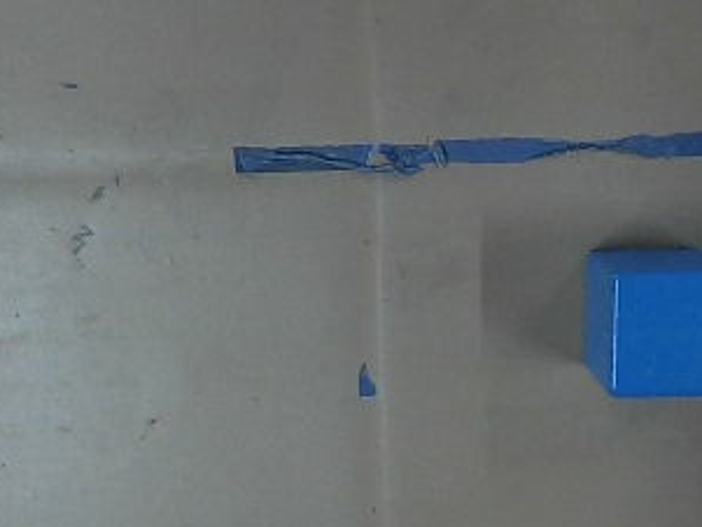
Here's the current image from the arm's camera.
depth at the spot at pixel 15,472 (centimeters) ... 46
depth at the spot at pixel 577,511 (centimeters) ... 47
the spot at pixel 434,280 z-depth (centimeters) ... 45
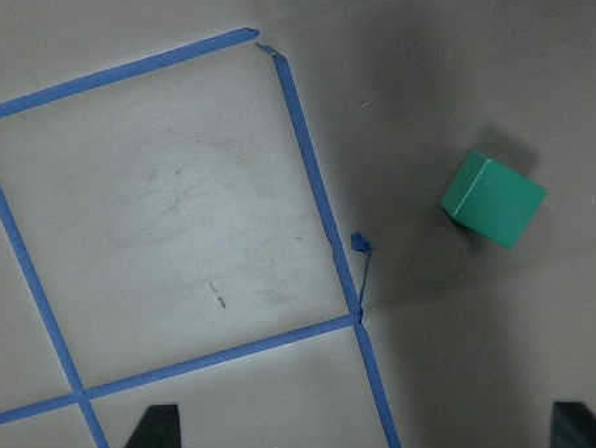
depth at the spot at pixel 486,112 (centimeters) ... 45
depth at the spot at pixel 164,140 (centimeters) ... 46
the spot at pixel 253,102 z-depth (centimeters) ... 45
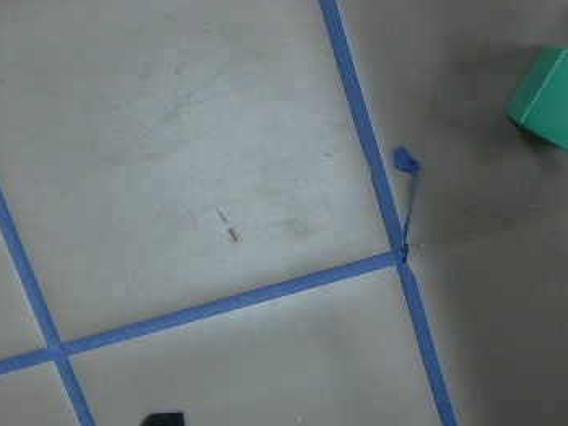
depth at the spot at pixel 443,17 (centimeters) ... 44
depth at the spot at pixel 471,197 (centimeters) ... 47
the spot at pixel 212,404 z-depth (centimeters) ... 53
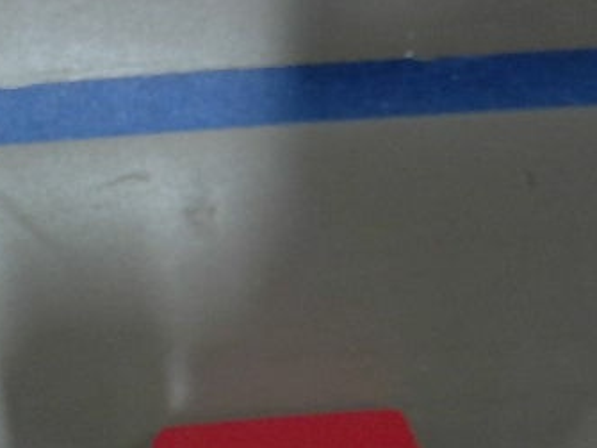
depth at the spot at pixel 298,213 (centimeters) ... 16
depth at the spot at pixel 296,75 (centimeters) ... 16
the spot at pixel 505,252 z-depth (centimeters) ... 17
